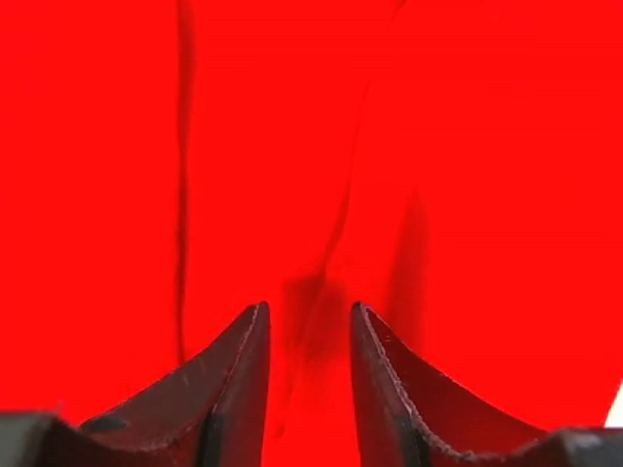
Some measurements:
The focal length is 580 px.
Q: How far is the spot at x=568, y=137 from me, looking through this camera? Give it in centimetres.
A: approx. 13.0 cm
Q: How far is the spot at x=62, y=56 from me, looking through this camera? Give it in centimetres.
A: approx. 12.7 cm
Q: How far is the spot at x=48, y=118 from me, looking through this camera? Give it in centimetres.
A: approx. 13.2 cm
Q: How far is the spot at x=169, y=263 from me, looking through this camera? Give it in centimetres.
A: approx. 13.9 cm
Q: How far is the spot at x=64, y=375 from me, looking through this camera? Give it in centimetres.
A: approx. 15.7 cm
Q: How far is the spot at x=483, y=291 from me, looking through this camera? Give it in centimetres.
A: approx. 14.1 cm
